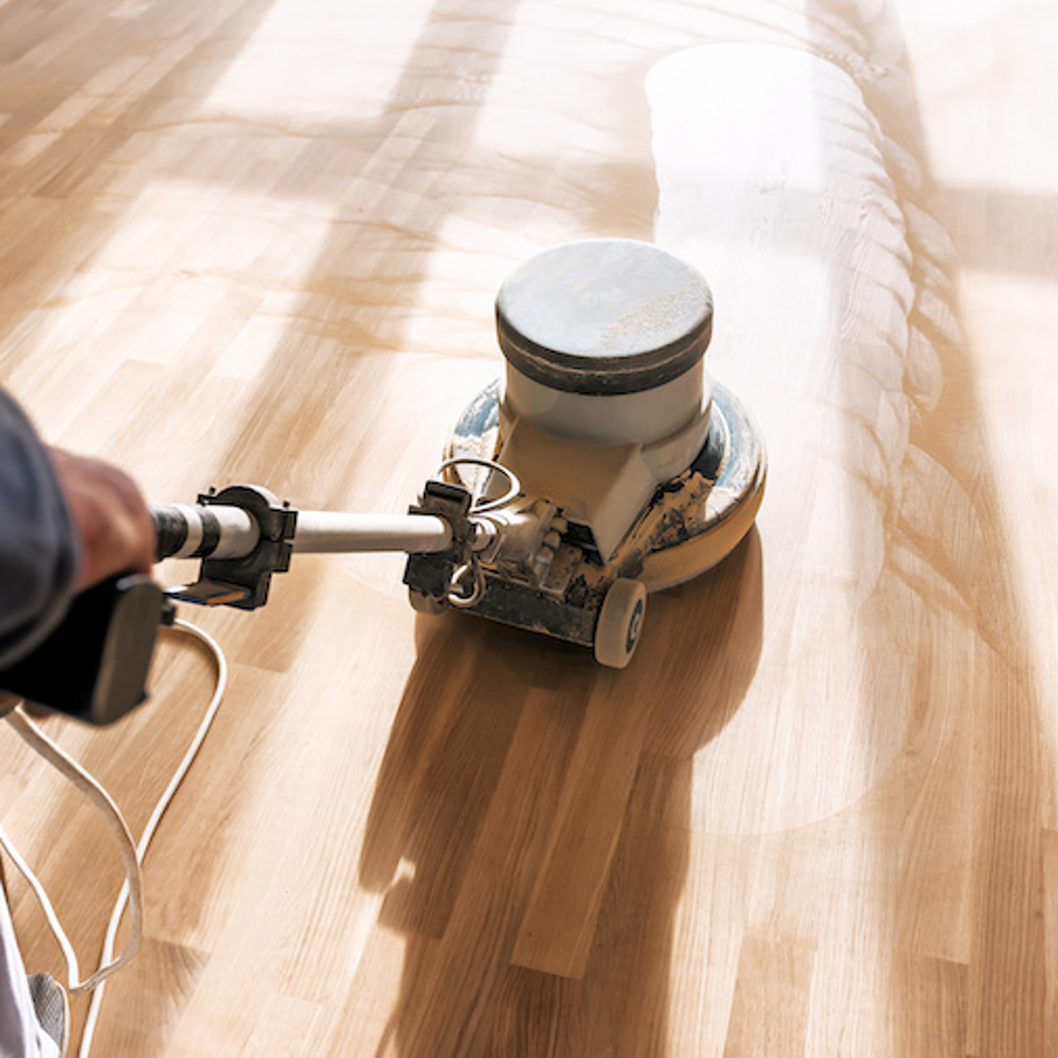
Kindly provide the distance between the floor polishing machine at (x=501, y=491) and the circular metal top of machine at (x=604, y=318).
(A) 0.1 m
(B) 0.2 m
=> B
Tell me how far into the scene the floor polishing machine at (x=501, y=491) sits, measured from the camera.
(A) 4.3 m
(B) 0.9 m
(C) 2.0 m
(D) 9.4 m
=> C
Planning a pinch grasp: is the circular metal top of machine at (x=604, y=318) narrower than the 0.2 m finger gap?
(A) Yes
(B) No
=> B
